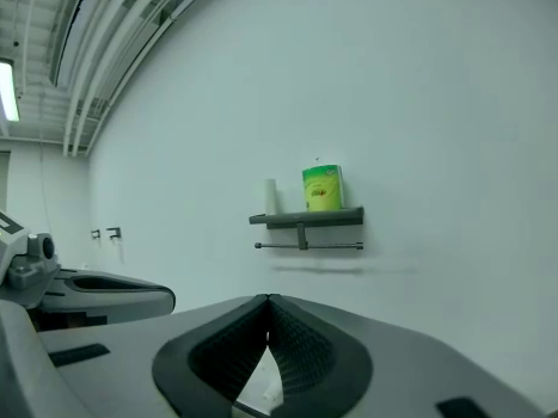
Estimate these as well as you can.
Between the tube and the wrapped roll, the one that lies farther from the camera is the tube.
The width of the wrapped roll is 9.2 cm.
